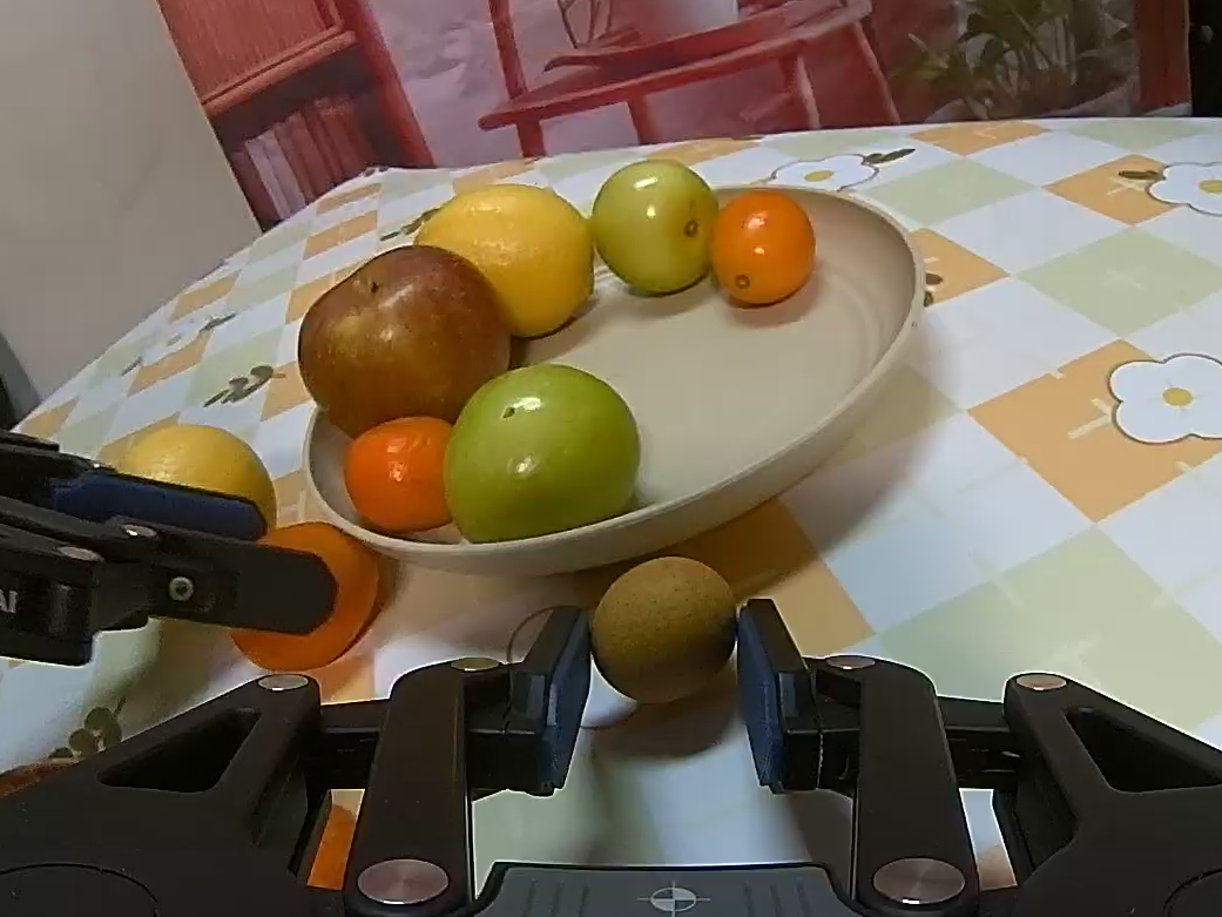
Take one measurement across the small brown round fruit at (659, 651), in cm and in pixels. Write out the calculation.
Real size ≈ 2.7 cm
Edge pixels: (651, 705), (674, 556)
Size in the image = √((674 - 651)² + (705 - 556)²) = 151 px
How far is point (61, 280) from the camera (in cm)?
112.4
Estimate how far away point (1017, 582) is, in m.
0.171
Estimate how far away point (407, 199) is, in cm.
58.4
